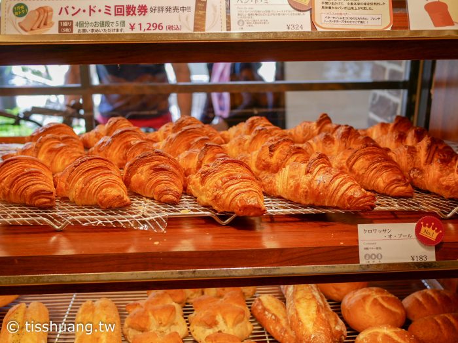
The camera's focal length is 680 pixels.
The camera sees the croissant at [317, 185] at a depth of 789mm.
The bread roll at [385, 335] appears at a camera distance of 857mm.
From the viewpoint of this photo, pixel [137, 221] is 772mm away.
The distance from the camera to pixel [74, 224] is 775mm.
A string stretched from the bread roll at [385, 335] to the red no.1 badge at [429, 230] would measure 191mm.
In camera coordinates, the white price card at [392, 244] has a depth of 735mm.
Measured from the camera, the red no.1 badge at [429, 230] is 731mm away.
